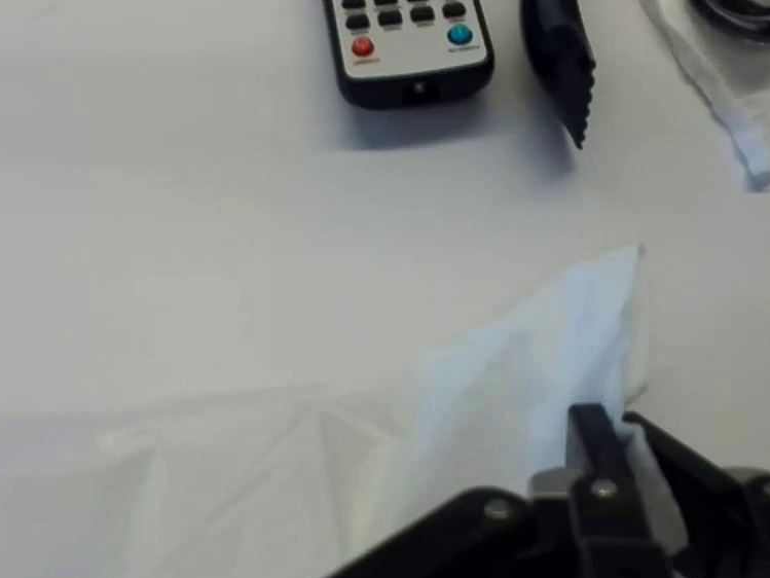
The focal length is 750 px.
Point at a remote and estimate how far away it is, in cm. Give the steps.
Pixel: (410, 44)
Edge pixels: (333, 54), (492, 54)
Span in the image = 492 − 333 = 159 px
Real span ≈ 5.2 cm
Depth = focal length × real span / span in the image = 750 × 5.2 / 159 = 24.5 cm
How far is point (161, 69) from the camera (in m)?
0.27
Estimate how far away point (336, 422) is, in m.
0.22
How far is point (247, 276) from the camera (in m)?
0.24
